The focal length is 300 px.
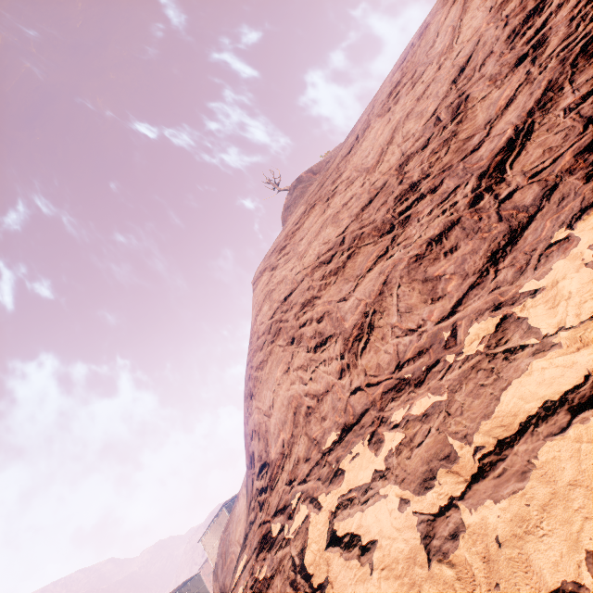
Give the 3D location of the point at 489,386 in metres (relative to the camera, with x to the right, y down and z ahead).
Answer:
(1.38, 0.64, 2.11)

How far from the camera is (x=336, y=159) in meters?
11.4

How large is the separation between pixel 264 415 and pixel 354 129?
423 inches

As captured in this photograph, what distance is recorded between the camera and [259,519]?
5156mm

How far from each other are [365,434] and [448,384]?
4.01 feet

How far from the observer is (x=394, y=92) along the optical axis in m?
8.88

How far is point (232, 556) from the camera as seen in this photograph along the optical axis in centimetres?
1870

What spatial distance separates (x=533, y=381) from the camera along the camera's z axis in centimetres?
178

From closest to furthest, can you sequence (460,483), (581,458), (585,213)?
1. (581,458)
2. (460,483)
3. (585,213)

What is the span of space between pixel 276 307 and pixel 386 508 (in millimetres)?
6471

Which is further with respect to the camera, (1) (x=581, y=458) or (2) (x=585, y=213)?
(2) (x=585, y=213)

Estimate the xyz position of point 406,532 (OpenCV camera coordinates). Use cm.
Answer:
(71, 153, 192)

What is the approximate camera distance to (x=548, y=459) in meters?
1.38

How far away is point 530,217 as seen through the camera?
9.40ft

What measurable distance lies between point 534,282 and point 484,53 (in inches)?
220

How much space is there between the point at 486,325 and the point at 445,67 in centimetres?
696

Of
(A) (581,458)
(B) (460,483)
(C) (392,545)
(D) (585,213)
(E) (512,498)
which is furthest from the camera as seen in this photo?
(D) (585,213)

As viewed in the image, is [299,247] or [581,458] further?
[299,247]

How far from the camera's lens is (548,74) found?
3732 mm

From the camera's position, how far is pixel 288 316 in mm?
7391

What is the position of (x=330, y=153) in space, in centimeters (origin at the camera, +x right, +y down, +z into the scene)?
(325, -1376, 2850)

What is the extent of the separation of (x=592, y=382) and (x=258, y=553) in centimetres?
478
